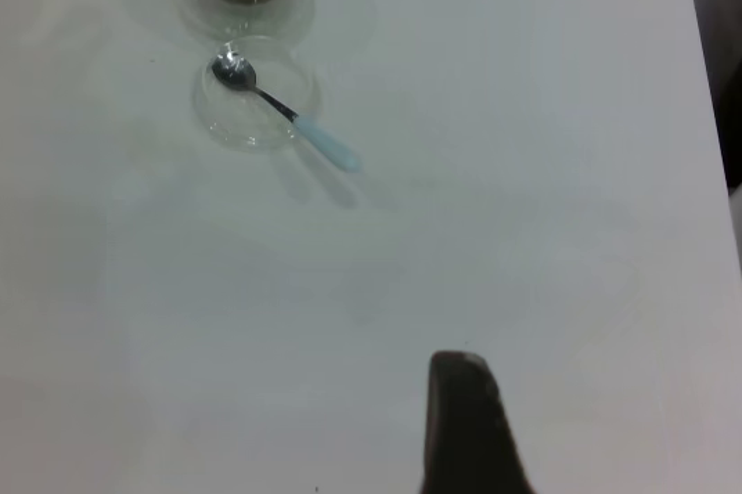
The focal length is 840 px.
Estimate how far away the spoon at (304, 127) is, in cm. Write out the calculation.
Actual size ≈ 12.8 cm
Opposite edges: (216, 56), (357, 170)
Apparent size = √((357 - 216)² + (170 - 56)²) = 181 px
Depth = focal length · actual size / apparent size = 840 · 12.8 / 181 = 59.4 cm
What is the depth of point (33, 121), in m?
0.550
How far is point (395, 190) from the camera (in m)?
0.539
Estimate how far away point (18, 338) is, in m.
0.472
